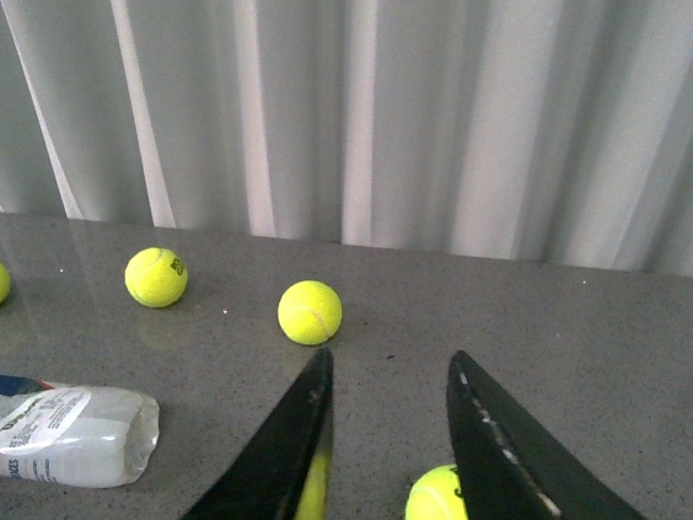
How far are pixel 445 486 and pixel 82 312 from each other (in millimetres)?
453

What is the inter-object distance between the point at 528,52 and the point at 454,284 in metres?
0.291

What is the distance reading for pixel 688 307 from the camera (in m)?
0.613

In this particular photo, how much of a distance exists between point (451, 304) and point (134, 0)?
52.4 cm

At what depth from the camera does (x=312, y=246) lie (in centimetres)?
71.6

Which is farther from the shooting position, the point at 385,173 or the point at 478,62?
the point at 385,173

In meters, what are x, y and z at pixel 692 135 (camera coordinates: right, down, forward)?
(0.426, -0.153, 0.600)

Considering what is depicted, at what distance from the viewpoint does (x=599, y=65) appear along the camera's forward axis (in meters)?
0.575

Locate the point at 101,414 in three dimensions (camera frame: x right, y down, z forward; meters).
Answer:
(-0.174, 0.110, 0.343)

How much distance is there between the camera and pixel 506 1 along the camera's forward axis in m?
0.532

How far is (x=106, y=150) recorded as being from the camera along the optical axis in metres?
0.722

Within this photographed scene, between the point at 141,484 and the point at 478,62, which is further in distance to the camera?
the point at 478,62

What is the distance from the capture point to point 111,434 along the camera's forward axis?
0.336 meters

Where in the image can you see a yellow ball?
[435, 509]

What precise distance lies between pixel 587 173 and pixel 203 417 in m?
0.553

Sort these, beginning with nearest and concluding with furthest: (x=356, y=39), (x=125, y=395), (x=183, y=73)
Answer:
(x=125, y=395) → (x=356, y=39) → (x=183, y=73)

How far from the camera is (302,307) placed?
501 millimetres

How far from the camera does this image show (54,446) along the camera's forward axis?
0.328m
